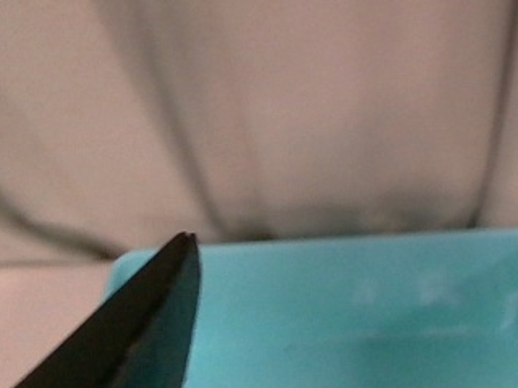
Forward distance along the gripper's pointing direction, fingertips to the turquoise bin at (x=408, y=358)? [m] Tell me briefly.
That'd be 0.187 m.
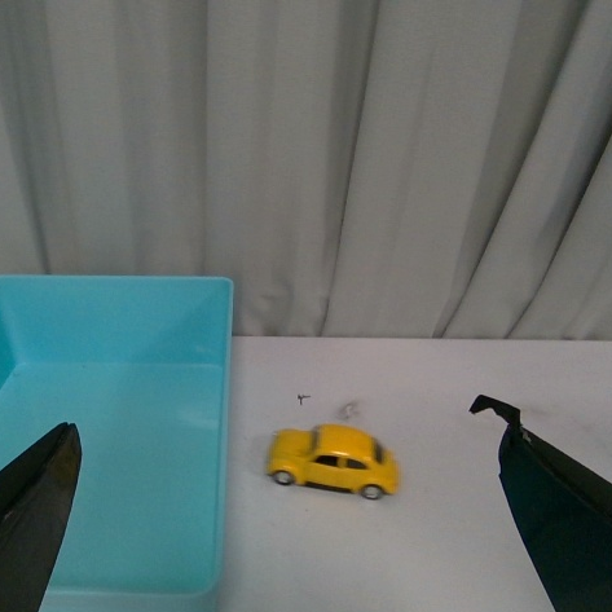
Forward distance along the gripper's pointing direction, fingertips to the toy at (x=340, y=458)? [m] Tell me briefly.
That'd be 0.219 m.
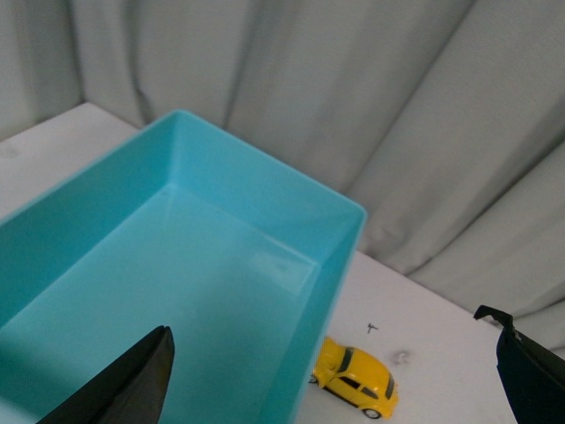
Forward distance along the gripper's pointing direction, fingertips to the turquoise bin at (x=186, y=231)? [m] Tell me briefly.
That'd be 0.336 m.
